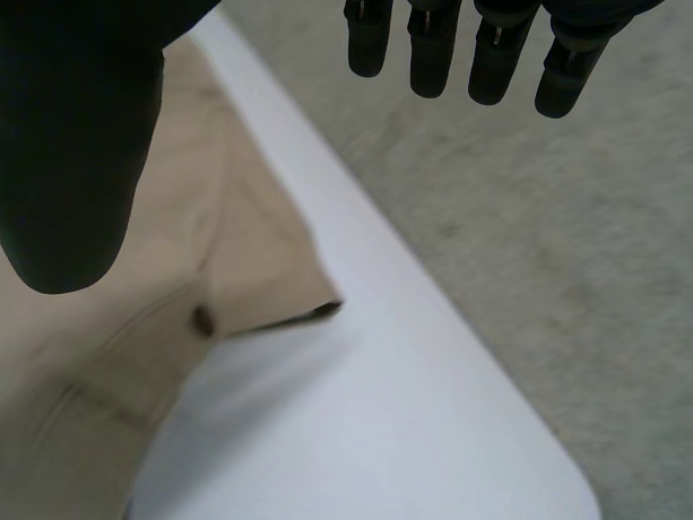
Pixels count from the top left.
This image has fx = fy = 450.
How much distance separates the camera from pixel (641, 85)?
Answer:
Close to 21.5 in.
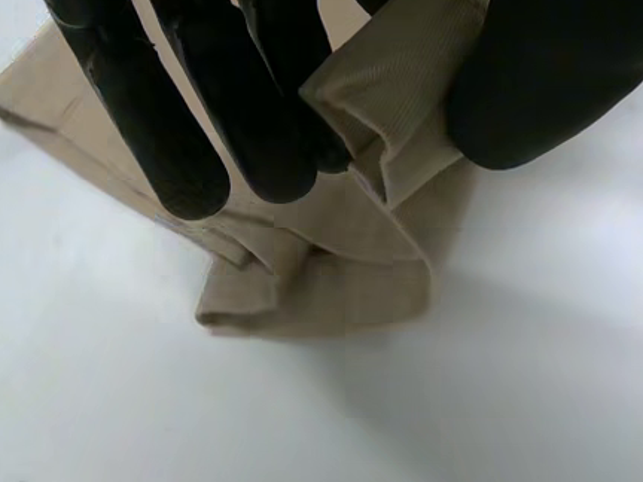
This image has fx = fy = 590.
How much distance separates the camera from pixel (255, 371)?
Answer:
Close to 9.3 in.
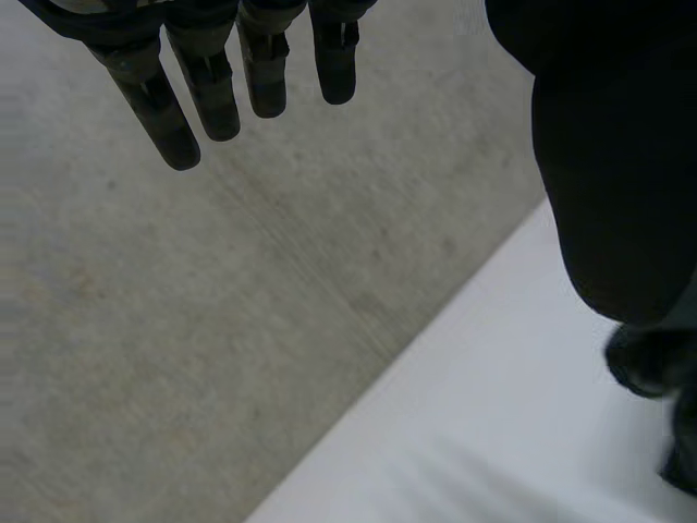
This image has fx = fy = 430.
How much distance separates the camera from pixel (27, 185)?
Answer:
Close to 22.8 in.
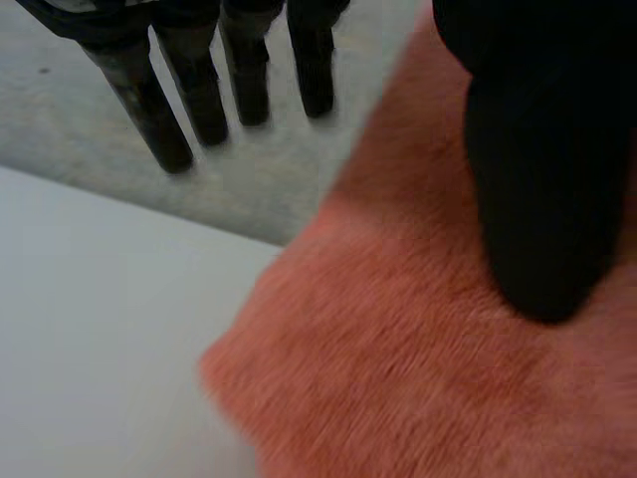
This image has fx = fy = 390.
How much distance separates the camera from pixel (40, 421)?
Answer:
Close to 12.5 in.
